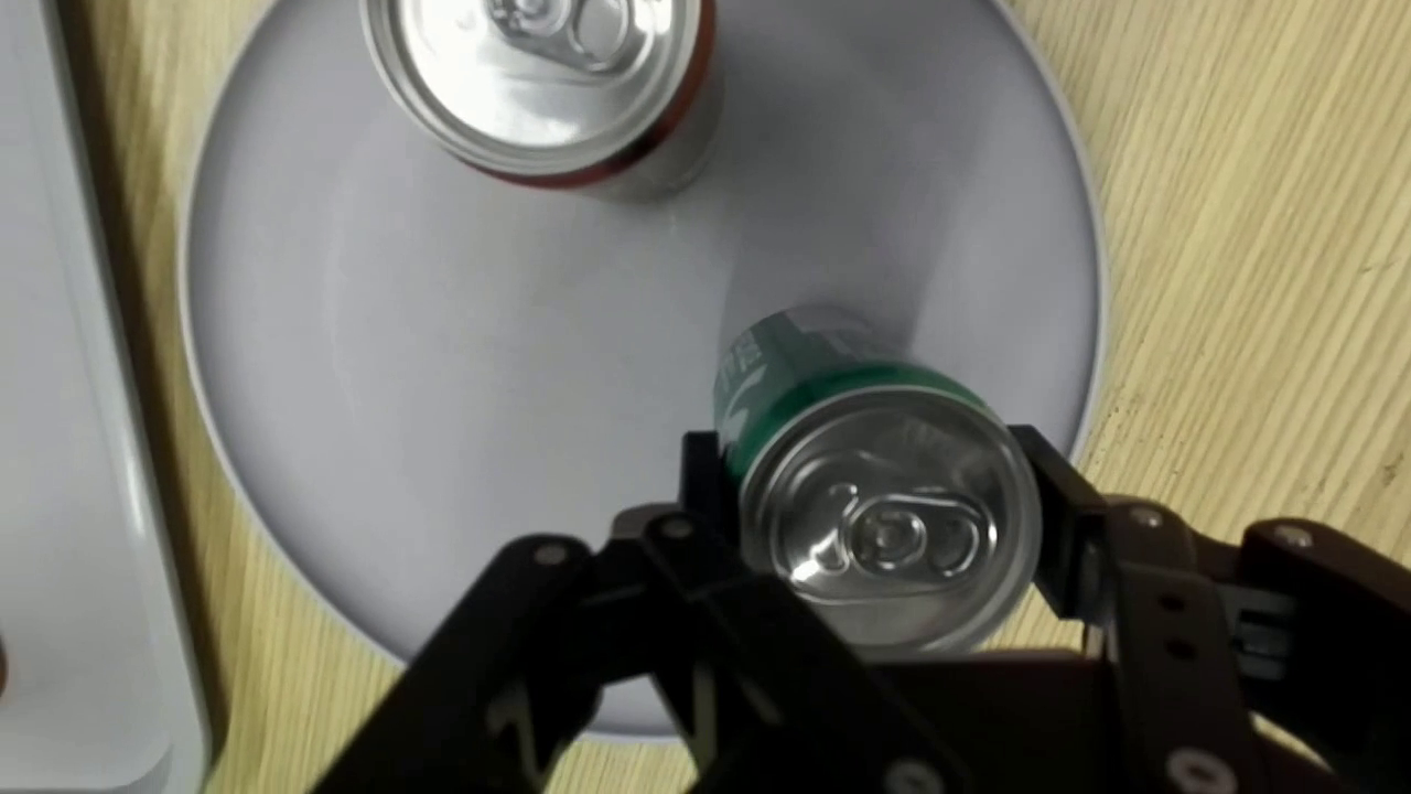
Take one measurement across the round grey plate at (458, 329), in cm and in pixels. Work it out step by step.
True size ≈ 26.0 cm
Edge pixels: (194, 377), (1061, 105)
Size in the image = √((1061 - 194)² + (377 - 105)²) = 909 px
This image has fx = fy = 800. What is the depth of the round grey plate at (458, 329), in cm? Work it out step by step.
Distance = focal length × true size / size in the image = 800 × 26.0 / 909 = 22.9 cm
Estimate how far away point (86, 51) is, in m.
0.235
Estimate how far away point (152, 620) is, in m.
0.260
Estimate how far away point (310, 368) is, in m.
0.251
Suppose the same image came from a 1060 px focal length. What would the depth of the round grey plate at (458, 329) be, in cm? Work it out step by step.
Distance = focal length × true size / size in the image = 1060 × 26.0 / 909 = 30.3 cm
